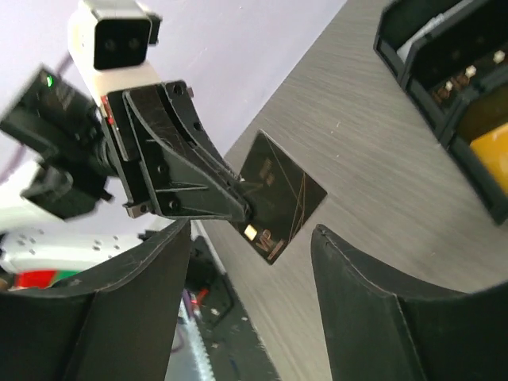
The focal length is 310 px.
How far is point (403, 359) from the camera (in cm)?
6.3
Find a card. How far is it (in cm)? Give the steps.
Position in the image: (282, 196)
Opposite edges: (240, 173), (299, 228)
Span in the image = √((299 − 240)² + (228 − 173)²) = 81 px
Physical span ≈ 5.4 cm
Depth = focal length × physical span ÷ span in the image = 310 × 5.4 ÷ 81 = 20.7 cm
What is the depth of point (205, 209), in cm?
23.0
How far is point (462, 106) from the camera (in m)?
0.322
